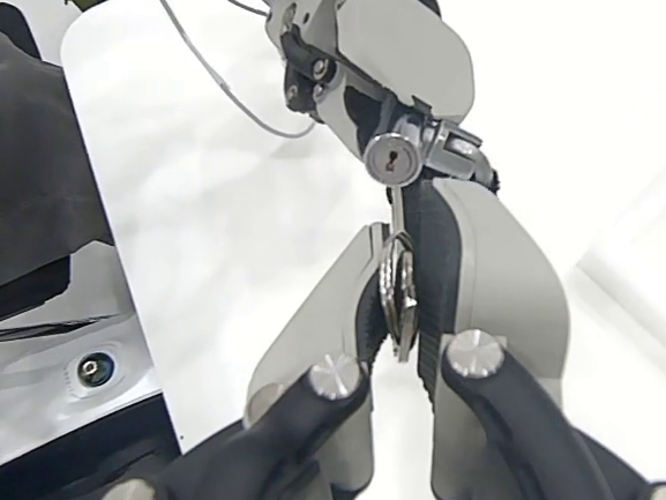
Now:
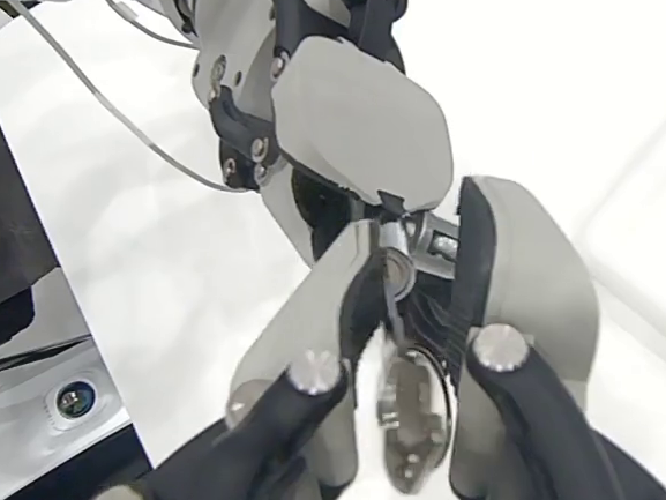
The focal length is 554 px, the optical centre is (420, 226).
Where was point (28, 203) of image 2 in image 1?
[87, 172]
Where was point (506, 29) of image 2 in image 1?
[541, 55]
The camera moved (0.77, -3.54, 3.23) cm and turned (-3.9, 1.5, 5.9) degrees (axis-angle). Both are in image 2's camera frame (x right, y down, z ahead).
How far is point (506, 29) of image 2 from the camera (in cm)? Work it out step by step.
In image 1: (541, 55)
Lens distortion: small
Without the rotation = (541, 55) rotated by (3.9, -1.5, -5.9) degrees = (508, 3)
Disparity in y = 3 − 29 = -26 px
Pixels from centre = 3 − 226 = -223 px
Depth = (focal length × move down − pixels from centre × move ahead) ÷ disparity = (554 × (-3.54) − (-223) × 3.23) ÷ (-26) = (-1961.16 − (-720.29)) ÷ (-26) = -1240.87 ÷ (-26) = 47.7 cm
